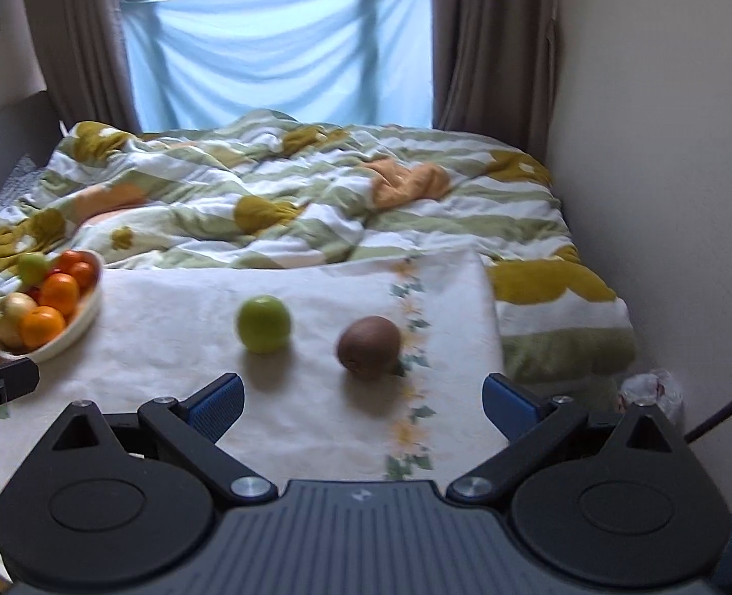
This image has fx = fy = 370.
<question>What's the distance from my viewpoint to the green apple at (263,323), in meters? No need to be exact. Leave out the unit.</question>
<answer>0.32</answer>
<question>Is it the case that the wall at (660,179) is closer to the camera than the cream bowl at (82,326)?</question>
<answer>no</answer>
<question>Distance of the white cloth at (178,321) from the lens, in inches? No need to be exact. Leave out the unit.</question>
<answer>14</answer>
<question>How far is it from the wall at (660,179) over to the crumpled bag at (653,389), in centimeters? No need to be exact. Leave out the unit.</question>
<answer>42</answer>
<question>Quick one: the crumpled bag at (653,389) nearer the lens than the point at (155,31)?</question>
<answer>yes</answer>
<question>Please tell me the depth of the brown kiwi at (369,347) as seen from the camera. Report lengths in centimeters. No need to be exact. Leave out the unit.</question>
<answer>30</answer>
